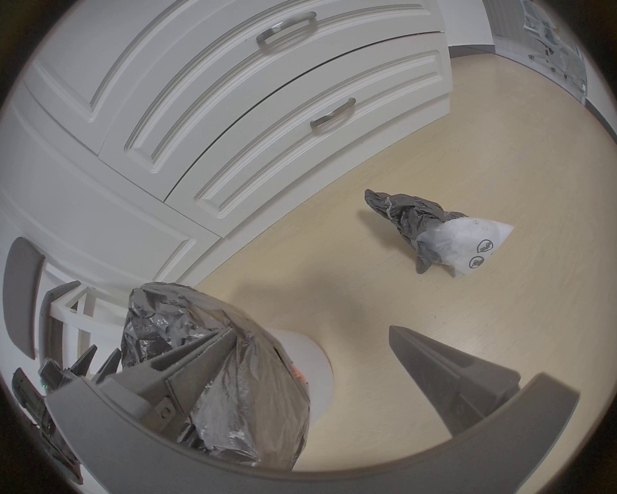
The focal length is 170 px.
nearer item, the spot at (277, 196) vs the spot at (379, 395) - the spot at (379, 395)
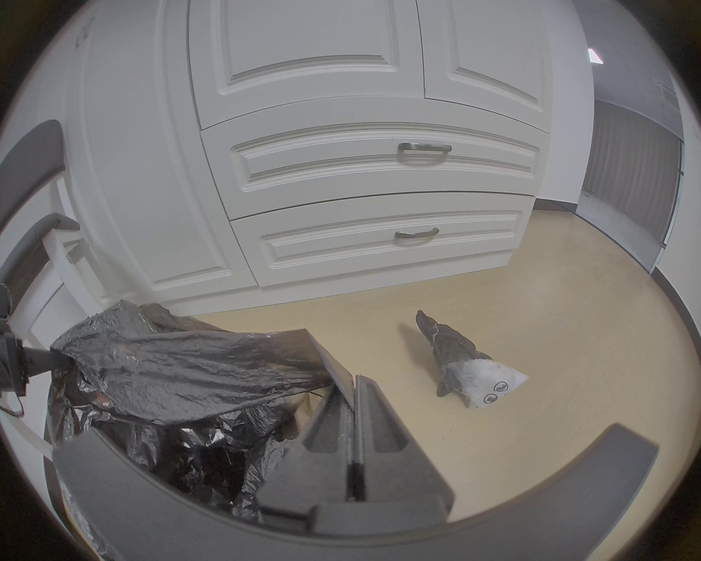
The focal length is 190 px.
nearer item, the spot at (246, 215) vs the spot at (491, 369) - the spot at (491, 369)
